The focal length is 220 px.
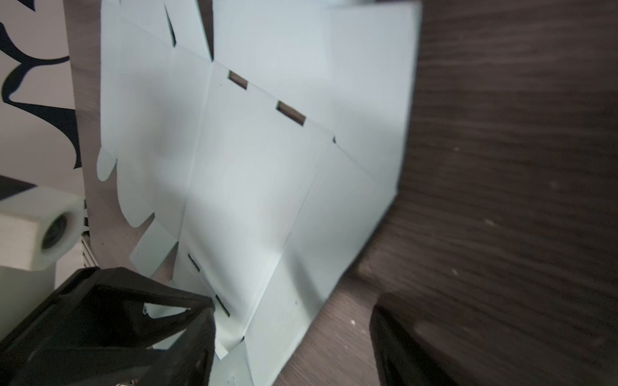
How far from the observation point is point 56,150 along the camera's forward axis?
1.363 feet

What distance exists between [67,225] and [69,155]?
1.618ft

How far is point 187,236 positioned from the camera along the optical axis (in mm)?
181

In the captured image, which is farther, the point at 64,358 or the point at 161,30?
the point at 161,30

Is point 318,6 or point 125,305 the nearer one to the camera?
point 318,6

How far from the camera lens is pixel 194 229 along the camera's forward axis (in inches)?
6.75

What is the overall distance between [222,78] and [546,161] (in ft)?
0.467

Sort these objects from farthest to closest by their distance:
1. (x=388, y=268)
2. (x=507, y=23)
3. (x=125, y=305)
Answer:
1. (x=125, y=305)
2. (x=388, y=268)
3. (x=507, y=23)

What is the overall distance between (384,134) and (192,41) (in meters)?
0.138

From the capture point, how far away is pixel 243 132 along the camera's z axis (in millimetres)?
122

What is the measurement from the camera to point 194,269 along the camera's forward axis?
0.599 feet

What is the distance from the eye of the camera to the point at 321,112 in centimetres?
9.3

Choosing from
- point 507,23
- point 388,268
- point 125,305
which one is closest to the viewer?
point 507,23

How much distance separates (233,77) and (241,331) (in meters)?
0.156

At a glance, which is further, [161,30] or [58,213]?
[161,30]

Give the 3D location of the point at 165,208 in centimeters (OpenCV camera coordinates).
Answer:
(-13.6, 1.4, 19.9)

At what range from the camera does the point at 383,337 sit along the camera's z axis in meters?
0.083

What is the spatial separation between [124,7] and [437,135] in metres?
0.280

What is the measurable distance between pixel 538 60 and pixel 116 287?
235 millimetres

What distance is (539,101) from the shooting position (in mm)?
64

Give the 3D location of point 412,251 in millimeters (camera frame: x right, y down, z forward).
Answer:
(39, 21, 87)

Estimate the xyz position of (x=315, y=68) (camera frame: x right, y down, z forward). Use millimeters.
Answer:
(2, -47, 90)

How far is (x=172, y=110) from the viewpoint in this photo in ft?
0.541
